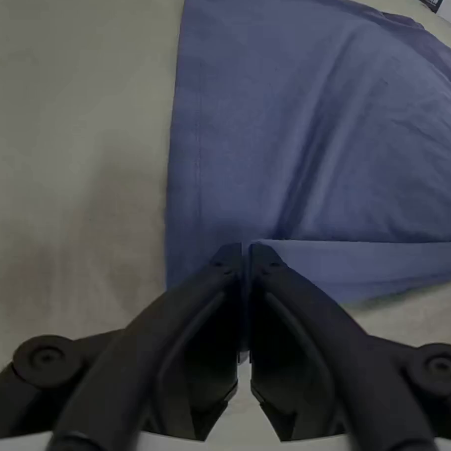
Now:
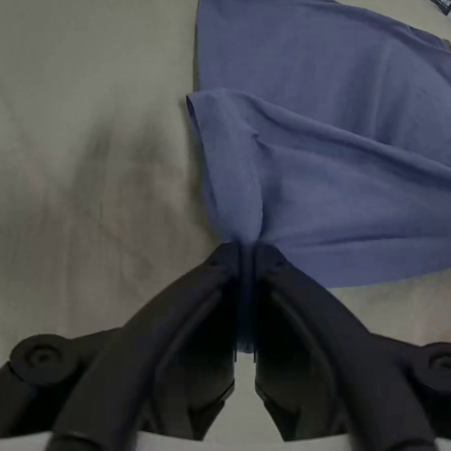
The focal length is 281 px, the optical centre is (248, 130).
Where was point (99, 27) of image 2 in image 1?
[100, 12]
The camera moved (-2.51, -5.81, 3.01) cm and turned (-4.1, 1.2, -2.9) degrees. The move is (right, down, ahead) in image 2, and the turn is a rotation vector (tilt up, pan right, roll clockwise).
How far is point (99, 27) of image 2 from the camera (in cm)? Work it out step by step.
Same point in image 1: (100, 12)
Lens distortion: too large to triangulate
Depth ≈ 19.5 cm
